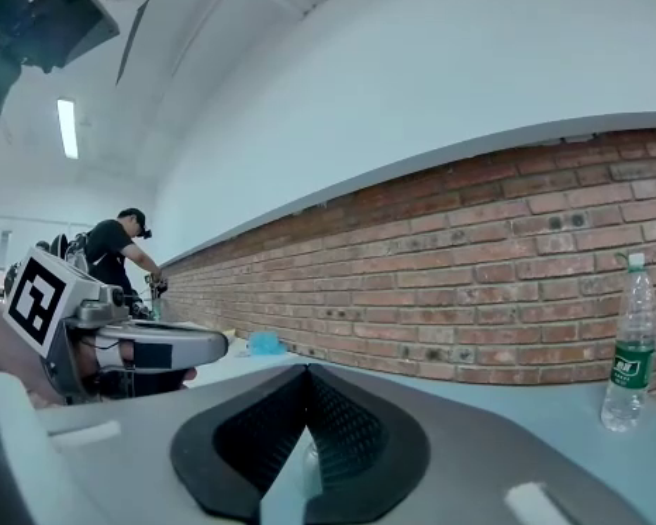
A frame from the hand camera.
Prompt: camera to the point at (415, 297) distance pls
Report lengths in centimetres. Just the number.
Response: 62.8

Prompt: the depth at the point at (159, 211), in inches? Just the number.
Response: 100.7

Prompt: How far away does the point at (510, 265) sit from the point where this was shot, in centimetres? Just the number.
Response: 47.3

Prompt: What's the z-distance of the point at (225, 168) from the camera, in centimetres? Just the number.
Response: 119.6

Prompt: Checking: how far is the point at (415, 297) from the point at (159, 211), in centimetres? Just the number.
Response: 345.7

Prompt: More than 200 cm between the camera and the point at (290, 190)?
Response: No.

